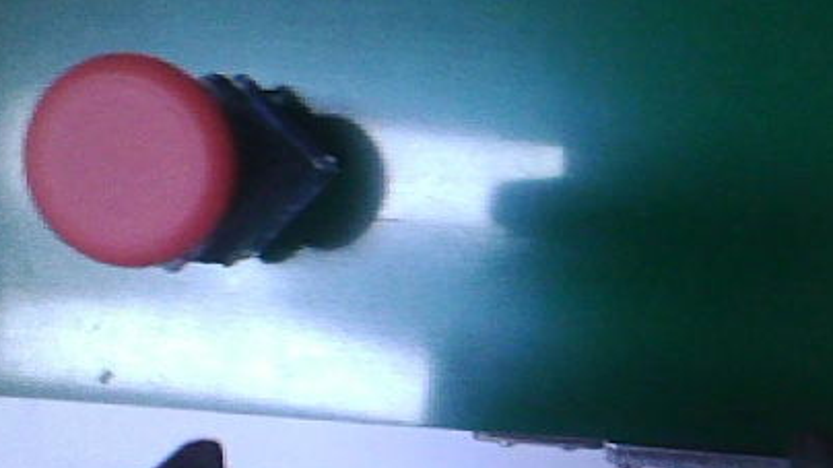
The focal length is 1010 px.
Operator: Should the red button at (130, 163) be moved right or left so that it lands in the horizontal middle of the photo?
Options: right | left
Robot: right
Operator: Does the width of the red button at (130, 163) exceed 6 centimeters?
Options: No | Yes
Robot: No
